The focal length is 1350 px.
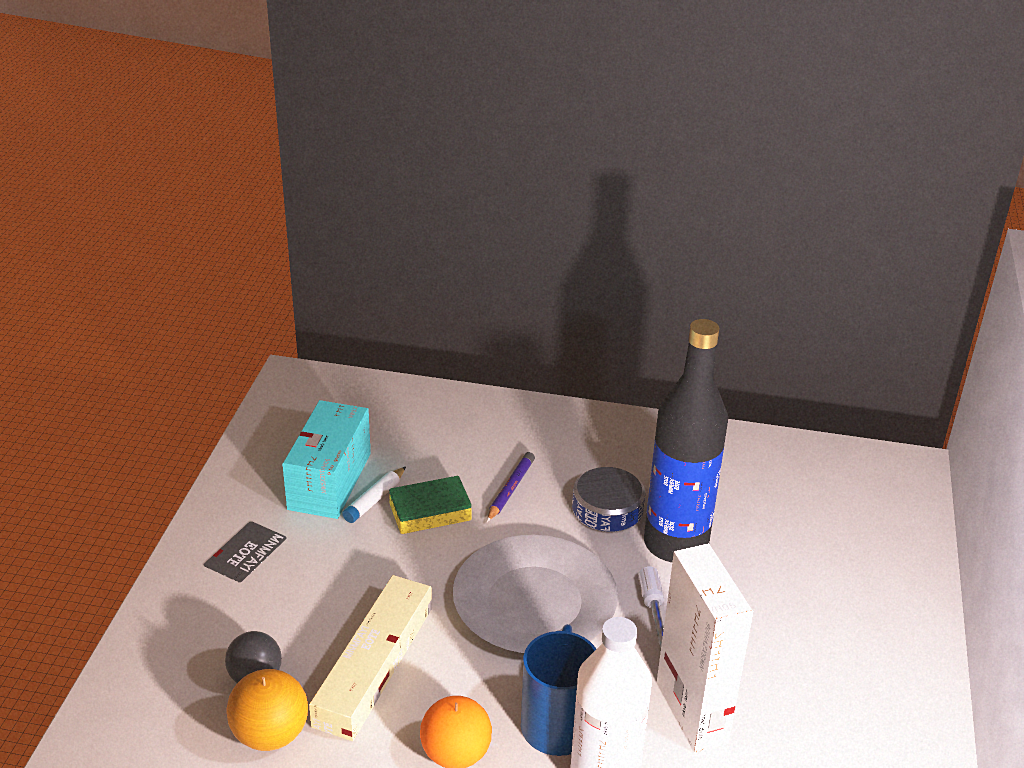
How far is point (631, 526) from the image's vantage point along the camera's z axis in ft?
5.20

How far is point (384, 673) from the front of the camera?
137.7cm

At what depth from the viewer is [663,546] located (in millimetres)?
1538

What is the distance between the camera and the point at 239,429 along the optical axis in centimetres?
172.1

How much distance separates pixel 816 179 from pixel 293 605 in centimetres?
81.7

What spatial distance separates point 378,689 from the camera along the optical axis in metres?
1.37

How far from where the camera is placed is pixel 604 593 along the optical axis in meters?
1.49

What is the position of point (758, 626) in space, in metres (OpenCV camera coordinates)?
(0.268, 0.264, 1.471)

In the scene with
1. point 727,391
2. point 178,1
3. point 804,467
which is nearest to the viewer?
point 804,467

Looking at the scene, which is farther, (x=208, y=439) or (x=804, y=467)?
(x=208, y=439)

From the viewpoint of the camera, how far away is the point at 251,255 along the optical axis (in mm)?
3286

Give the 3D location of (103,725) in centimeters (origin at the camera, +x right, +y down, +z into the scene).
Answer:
(-40.5, 33.9, 134.3)

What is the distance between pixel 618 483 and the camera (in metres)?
1.60

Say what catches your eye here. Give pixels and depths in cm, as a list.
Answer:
- sponge (430, 504): 157.7 cm
- marker (372, 495): 160.1 cm

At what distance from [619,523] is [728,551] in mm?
129

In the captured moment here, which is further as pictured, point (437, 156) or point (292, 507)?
point (437, 156)

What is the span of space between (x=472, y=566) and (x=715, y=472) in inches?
11.40

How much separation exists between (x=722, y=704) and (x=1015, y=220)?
2.58 m
